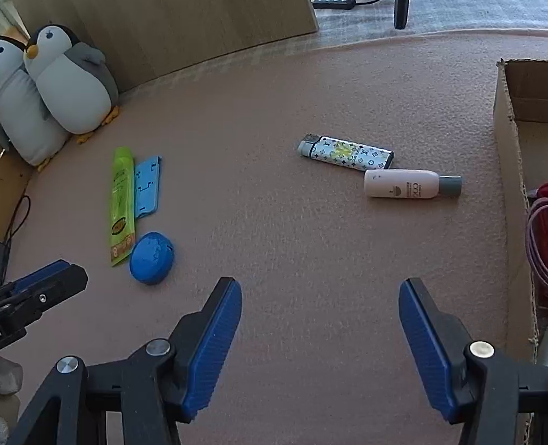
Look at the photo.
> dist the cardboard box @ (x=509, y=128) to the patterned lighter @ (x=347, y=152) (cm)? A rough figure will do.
I get 13 centimetres.
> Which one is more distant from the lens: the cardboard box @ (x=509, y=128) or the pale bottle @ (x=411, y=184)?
The pale bottle is more distant.
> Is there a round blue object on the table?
Yes, there is.
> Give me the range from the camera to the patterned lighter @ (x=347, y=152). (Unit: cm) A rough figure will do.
Estimated at 26 centimetres.
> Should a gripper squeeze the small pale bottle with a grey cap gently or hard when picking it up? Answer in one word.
Gently
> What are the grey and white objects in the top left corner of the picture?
They are penguin plush toys.
